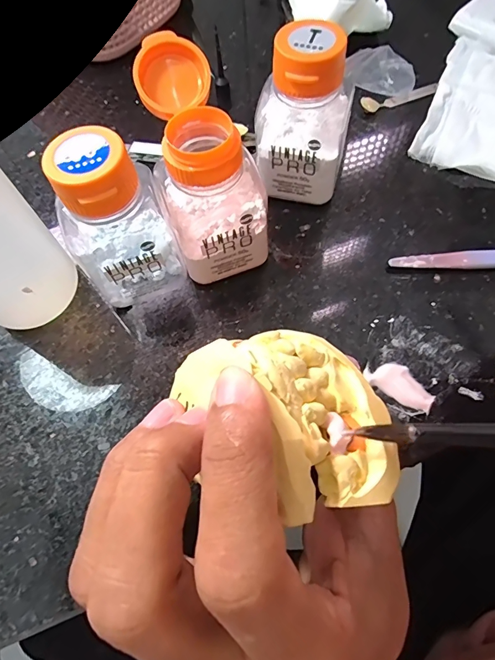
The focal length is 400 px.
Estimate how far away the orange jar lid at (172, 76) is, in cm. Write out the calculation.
Opposite edges: (167, 30), (167, 121)
Real size ~ 3.6 cm
Size in the image = 121 - 30 = 91 px
Distance from the camera = focal length * real size / size in the image = 400 * 3.6 / 91 = 15.8 cm
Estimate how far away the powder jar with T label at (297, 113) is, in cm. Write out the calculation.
Opposite edges: (318, 20), (288, 200)
Real size ~ 8.7 cm
Size in the image = sqrt((318 - 288)**2 + (200 - 20)**2) = 182 px
Distance from the camera = focal length * real size / size in the image = 400 * 8.7 / 182 = 19.1 cm
